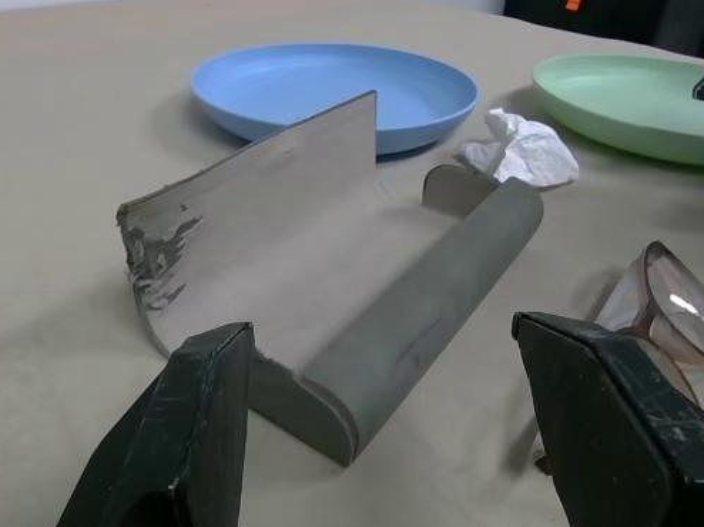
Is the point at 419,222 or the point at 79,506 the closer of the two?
the point at 79,506

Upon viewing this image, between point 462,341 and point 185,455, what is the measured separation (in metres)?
0.156

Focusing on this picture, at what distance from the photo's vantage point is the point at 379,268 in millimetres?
235

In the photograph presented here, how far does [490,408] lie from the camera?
0.180 meters

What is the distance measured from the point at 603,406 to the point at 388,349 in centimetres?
8.9

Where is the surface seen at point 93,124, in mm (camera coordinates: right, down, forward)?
(-149, -80, 320)

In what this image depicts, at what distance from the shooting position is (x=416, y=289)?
0.599ft

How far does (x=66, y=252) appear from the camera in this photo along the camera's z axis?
0.732 ft

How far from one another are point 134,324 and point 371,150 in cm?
13.3

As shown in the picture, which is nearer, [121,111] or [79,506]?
[79,506]

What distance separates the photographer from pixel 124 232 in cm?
14.6

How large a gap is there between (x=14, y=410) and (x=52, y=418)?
0.47 inches

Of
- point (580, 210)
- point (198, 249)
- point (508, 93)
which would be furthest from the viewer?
point (508, 93)

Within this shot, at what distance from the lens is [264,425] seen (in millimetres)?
163

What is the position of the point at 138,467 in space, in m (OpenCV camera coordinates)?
(-0.024, 0.023, 0.062)

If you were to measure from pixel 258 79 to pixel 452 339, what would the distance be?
28.4cm

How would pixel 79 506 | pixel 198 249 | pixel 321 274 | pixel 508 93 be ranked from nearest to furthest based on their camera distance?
pixel 79 506
pixel 198 249
pixel 321 274
pixel 508 93

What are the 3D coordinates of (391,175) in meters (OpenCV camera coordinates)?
(0.021, -0.047, 0.306)

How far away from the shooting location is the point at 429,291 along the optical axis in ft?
0.602

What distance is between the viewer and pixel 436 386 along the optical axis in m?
0.185

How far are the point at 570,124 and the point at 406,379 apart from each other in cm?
26.4

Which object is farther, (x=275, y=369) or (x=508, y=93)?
(x=508, y=93)

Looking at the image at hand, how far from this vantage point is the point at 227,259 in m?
0.196
